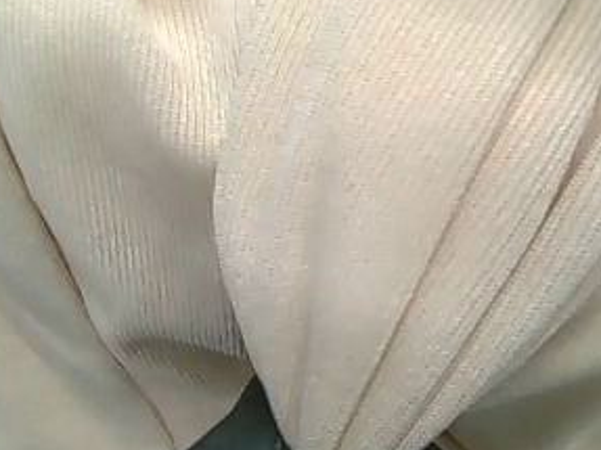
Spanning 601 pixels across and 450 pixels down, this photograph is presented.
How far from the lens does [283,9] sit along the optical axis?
94 mm

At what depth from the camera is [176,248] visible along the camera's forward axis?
0.370 ft

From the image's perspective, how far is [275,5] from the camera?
95 millimetres

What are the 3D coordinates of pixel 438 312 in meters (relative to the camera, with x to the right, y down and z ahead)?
(0.014, 0.009, 0.083)

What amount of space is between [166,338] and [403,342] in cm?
4.8

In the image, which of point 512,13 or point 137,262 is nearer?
point 512,13

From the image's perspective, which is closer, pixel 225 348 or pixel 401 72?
pixel 401 72

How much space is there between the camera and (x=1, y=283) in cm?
13.0

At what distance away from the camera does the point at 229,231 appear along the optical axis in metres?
0.096

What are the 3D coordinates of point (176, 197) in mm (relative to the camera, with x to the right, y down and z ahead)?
(-16, -3, 108)

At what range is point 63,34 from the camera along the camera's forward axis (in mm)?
104

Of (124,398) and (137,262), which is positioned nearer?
(137,262)

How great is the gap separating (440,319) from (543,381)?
21 mm

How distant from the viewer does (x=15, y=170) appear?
11.6 cm

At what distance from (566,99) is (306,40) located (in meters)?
0.029

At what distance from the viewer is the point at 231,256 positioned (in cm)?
9.5

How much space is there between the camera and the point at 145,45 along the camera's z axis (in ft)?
0.332

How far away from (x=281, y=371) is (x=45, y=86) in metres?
0.048

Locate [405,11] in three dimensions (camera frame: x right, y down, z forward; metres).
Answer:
(0.011, -0.023, 0.089)

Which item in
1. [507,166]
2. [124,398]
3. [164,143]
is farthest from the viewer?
[124,398]

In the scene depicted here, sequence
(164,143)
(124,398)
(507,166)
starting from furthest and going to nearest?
(124,398) → (164,143) → (507,166)

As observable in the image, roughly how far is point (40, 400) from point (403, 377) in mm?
83
